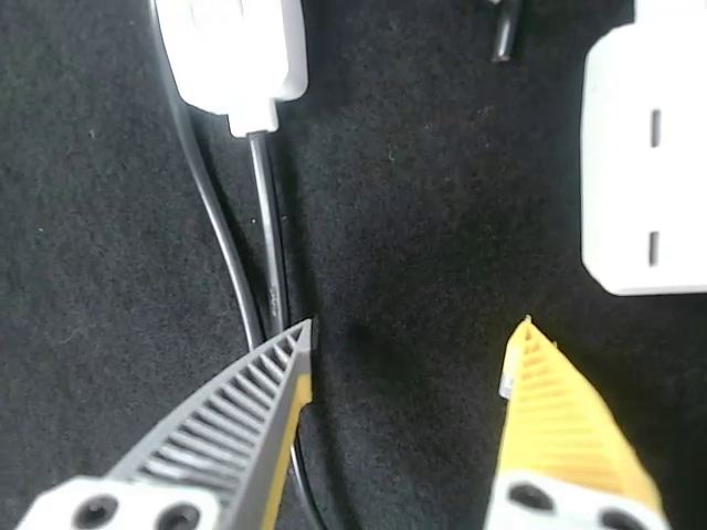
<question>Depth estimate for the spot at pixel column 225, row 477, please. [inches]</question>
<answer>The spot at pixel column 225, row 477 sits about 3.1 in away.</answer>
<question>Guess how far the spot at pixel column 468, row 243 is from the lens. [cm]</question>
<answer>It's about 11.9 cm away.</answer>
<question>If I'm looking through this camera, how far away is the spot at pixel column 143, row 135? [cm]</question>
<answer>Somewhere near 13.7 cm.</answer>
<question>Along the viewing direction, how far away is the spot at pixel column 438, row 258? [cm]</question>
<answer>Approximately 12.1 cm.</answer>
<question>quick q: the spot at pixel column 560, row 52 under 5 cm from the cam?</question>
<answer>No.</answer>
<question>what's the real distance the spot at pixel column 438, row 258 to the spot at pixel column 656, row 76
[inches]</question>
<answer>It comes to 2.2 in.</answer>
